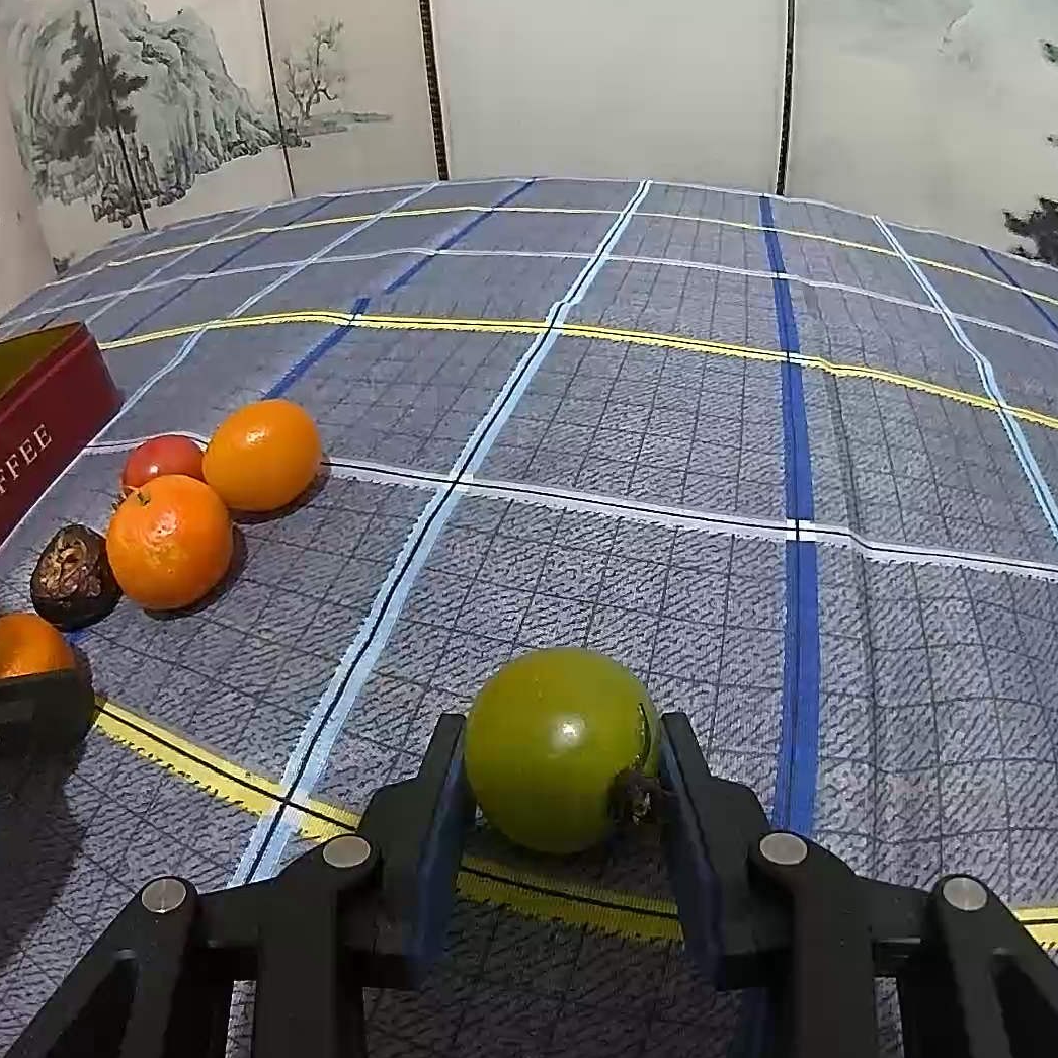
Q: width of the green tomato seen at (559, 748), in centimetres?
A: It's about 3.2 centimetres across.
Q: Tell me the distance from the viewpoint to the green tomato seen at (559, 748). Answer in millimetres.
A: The camera is 92 millimetres from the green tomato seen at (559, 748).
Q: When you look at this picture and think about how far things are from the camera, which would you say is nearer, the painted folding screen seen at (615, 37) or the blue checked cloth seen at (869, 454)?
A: Closer: the blue checked cloth
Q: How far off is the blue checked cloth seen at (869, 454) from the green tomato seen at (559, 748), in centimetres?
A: Looks like 16.1 centimetres.
